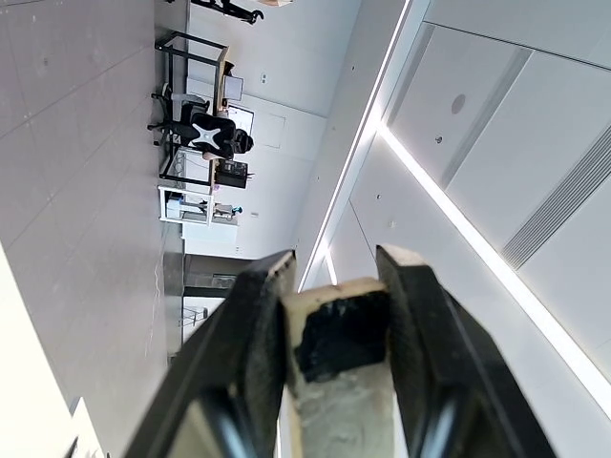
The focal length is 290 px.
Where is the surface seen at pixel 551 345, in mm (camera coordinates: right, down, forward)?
(1145, 515, 1453)

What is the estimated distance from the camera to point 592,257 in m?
1.277

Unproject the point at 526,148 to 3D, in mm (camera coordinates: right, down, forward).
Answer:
(1111, -525, 1589)

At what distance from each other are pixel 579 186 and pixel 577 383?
3.001 ft

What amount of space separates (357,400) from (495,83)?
226.6cm

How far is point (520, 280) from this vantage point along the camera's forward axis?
1.585 meters

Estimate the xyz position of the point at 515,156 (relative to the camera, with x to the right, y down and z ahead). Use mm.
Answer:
(1091, -497, 1655)

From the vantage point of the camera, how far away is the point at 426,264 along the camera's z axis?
74mm

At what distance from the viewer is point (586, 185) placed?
1.307 m

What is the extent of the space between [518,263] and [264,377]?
1.895 metres

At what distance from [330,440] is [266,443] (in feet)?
0.079

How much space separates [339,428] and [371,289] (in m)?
0.040

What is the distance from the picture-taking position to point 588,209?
1.295 m

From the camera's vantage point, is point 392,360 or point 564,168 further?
point 564,168

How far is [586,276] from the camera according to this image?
129.5 cm

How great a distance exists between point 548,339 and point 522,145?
3.405 ft

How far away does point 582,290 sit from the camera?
1310 millimetres

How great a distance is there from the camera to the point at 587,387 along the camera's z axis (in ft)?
4.113

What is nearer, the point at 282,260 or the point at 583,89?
the point at 282,260

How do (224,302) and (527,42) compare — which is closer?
(224,302)

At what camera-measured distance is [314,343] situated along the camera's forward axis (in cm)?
7.4
